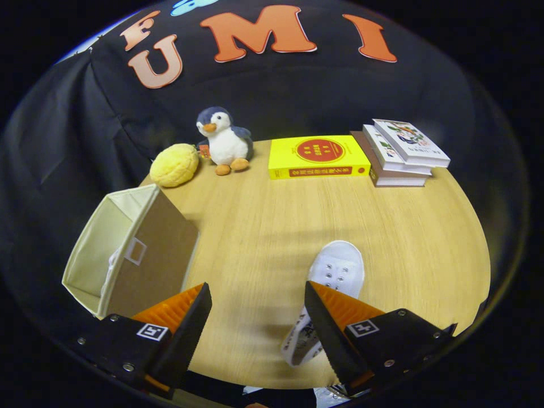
Operator: What distance separates the surface at (300, 174) from the camera? (in inches) Round it. Just the number.
Robot: 18
Operator: What distance separates the toy penguin at (224, 142) from the camera? (in inches) Round it. Just the number.
Robot: 19
Operator: What distance separates the yellow book at (318, 156) from the camera? (in inches) Round it. Just the number.
Robot: 18
Operator: What distance separates the yellow round plush at (174, 165) from the camera? (in inches) Round it. Just the number.
Robot: 19
Operator: What distance separates the surface at (143, 95) from the camera? (in inches) Round it. Just the number.
Robot: 24
Operator: What distance separates the surface at (266, 326) from the camera? (in inches) Round it. Just the number.
Robot: 9
Operator: i need the depth for the surface at (263, 245)
(in inches) Round it. Just the number.
Robot: 13
Operator: Estimate the distance from the camera to the surface at (347, 151). (in inches) Round it. Just the number.
Robot: 18
